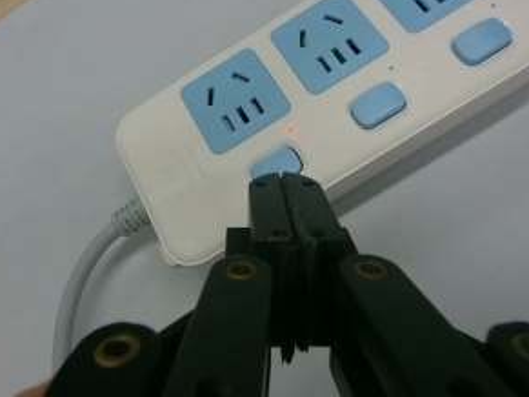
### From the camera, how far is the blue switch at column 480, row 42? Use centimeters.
roughly 13.4 centimeters

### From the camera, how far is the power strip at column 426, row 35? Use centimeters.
roughly 14.1 centimeters

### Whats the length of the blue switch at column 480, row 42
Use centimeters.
roughly 1.9 centimeters

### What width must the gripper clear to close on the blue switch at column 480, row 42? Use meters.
roughly 0.012 meters

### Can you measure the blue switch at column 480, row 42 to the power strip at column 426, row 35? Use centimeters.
roughly 1.8 centimeters

